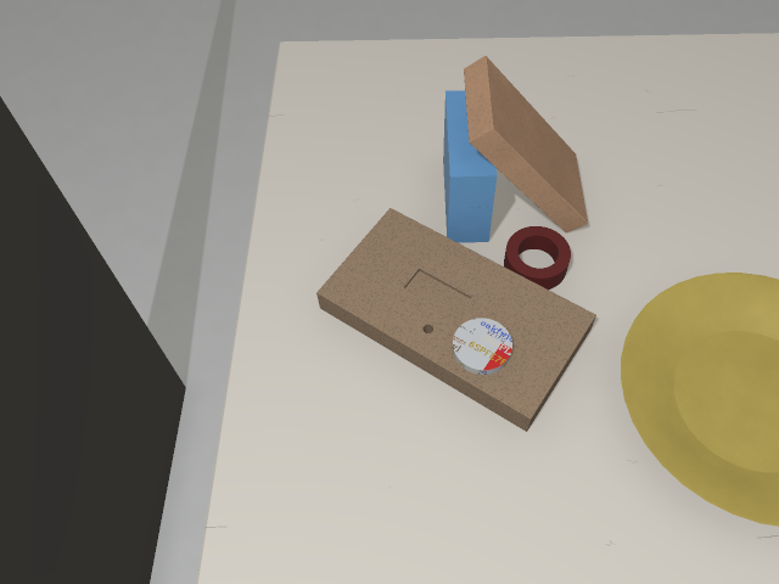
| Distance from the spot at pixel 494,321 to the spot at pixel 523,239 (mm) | 89 |
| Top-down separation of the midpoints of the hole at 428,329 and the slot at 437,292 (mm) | 33 |
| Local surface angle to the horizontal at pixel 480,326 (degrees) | 0 |
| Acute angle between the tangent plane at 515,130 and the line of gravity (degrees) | 38 |
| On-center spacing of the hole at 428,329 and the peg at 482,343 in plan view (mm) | 42 |
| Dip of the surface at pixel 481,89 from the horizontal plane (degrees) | 38 |
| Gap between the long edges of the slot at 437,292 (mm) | 21 |
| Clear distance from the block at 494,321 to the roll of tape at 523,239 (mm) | 5 |
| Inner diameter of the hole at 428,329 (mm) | 8 |
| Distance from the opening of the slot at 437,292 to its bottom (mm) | 3 |
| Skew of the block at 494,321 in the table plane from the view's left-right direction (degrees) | 35 |
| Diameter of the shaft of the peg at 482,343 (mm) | 43 |
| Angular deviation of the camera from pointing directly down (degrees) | 32 |
